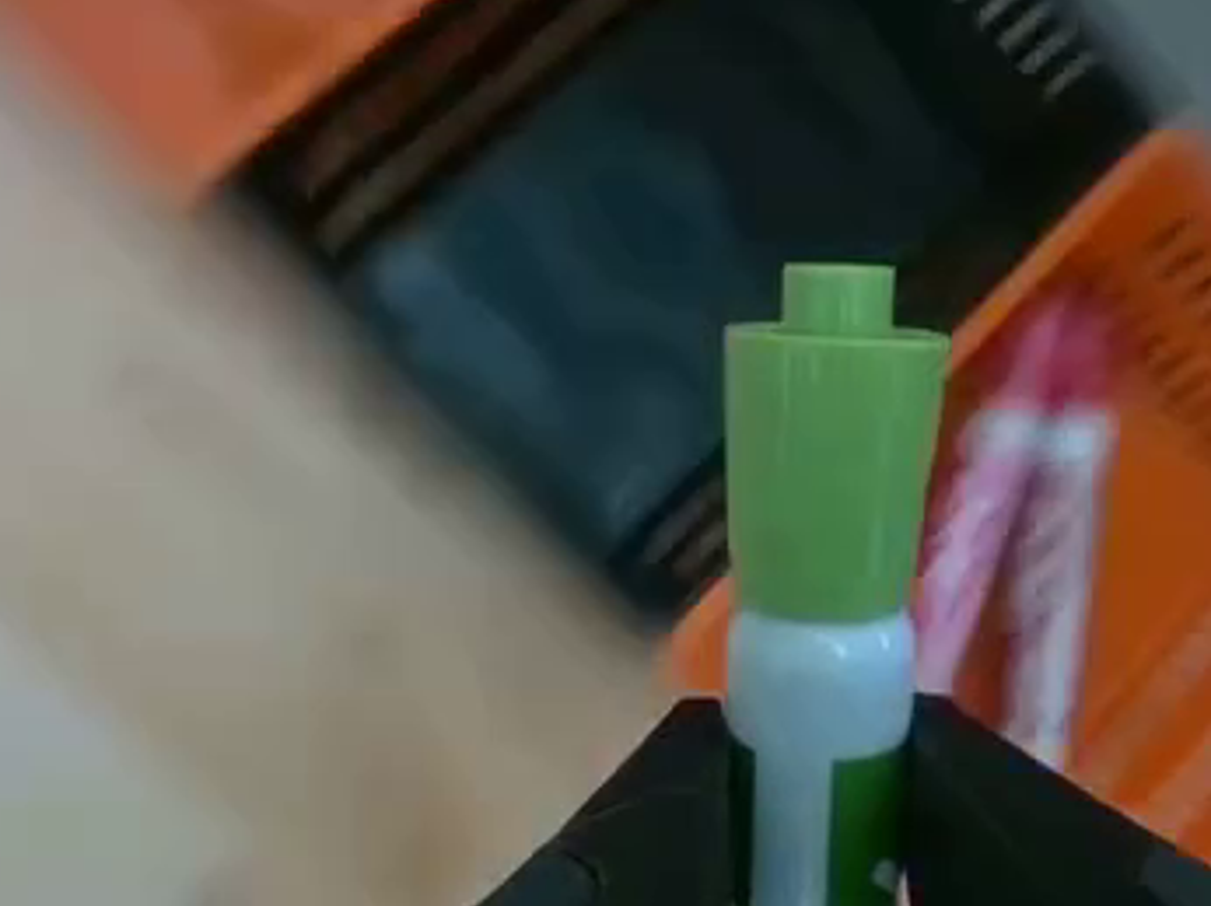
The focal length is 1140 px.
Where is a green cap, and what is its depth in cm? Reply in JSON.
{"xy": [831, 432], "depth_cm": 8.7}
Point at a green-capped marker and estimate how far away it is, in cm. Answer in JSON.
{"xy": [827, 571], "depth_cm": 9.0}
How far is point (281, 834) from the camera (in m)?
0.235
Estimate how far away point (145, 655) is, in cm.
23.1
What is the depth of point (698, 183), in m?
0.261
